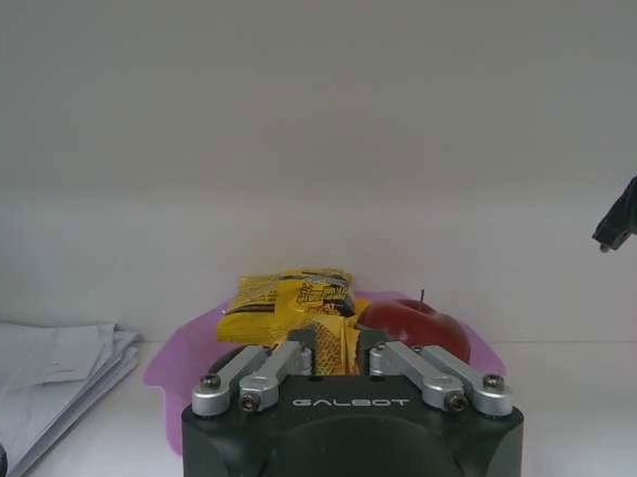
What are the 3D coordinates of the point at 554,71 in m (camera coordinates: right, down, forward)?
(0.190, -0.135, 0.340)

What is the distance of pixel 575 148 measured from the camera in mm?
360

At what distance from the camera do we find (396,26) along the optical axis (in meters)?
0.331

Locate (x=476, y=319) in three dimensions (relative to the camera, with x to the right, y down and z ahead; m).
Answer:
(0.156, 0.080, 0.416)

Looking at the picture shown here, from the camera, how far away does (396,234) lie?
1.278 feet

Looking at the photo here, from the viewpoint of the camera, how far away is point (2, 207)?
386 mm

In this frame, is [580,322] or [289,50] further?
[580,322]

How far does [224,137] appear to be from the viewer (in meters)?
0.363

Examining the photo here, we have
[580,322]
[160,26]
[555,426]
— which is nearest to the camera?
[555,426]

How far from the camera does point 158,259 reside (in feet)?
1.313

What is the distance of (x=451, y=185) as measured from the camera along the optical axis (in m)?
0.373

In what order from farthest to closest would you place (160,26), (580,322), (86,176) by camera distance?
1. (580,322)
2. (86,176)
3. (160,26)

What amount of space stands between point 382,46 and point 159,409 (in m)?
0.332

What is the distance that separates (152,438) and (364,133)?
285mm

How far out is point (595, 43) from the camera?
1.091 ft

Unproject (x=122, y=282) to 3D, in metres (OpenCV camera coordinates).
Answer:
(-0.190, 0.042, 0.407)

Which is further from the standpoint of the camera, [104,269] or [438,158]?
[104,269]

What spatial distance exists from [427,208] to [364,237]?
0.062 m

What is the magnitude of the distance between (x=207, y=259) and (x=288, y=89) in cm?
17.2

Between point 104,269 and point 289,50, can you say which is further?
point 104,269

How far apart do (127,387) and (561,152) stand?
418mm

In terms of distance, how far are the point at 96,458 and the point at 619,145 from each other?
47.1 centimetres

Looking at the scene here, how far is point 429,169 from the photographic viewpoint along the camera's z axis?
369 mm
